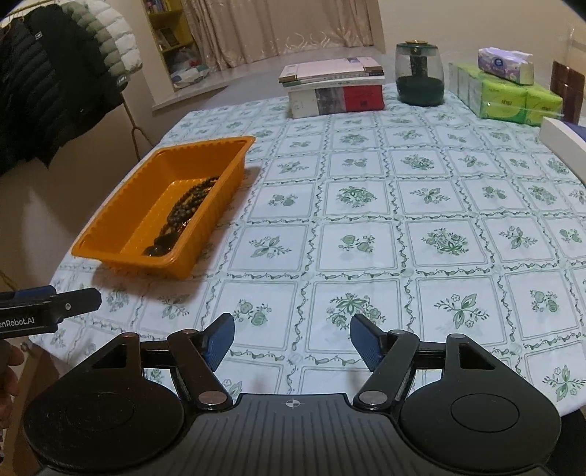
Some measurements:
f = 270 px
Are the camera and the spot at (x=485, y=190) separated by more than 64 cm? No
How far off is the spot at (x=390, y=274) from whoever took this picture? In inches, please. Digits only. 9.6
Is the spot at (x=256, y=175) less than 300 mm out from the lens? No
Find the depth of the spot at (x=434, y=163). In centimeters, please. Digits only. 34.9
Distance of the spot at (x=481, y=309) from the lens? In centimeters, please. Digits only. 19.5
